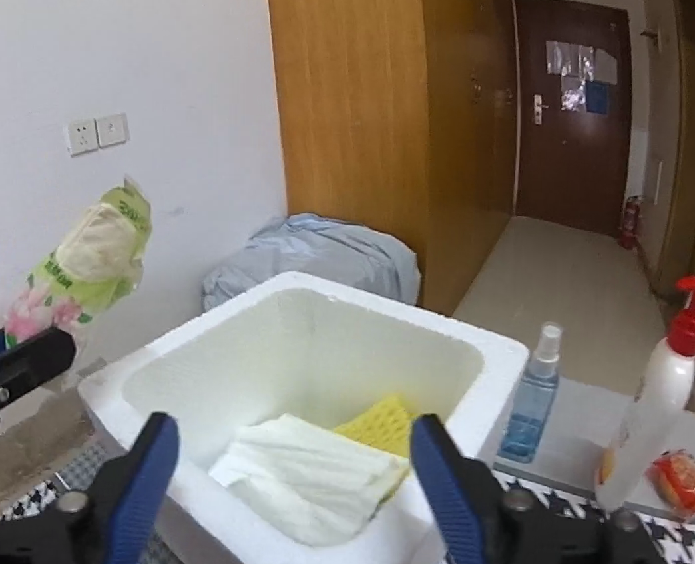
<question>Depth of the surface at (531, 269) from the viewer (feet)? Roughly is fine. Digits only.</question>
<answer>8</answer>
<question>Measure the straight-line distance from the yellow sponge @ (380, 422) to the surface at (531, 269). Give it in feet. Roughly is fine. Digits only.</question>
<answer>8</answer>
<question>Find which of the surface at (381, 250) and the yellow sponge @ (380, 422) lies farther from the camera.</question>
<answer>surface at (381, 250)</answer>
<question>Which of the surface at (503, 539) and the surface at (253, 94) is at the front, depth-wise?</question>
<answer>surface at (503, 539)</answer>
